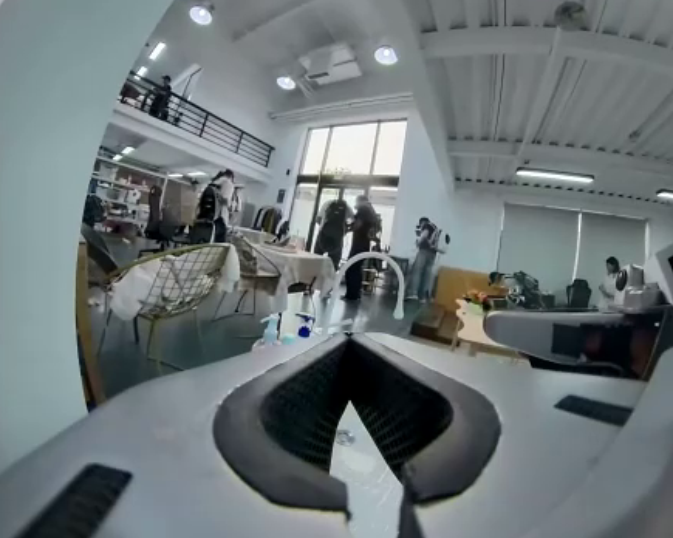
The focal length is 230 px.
The distance from the camera to the spot at (x=328, y=118) is 5.81 meters.
Looking through the camera, the spot at (x=375, y=64) is about 4.18 meters away.
The distance of the spot at (x=291, y=124) from the spot at (x=506, y=155) is about 6.17 meters.
From the camera's viewpoint, the farther of the spot at (x=291, y=124) and the spot at (x=362, y=110) is the spot at (x=291, y=124).
The direct distance between the spot at (x=328, y=118) and the spot at (x=420, y=50) works out to 5.44 meters.
The spot at (x=506, y=155) lies at roughly 2.45 meters from the camera.
The distance separating the spot at (x=362, y=110) and the spot at (x=480, y=348) is roughly 6.10 meters.
The distance between the lens and the spot at (x=420, y=50) is 1.18 meters.
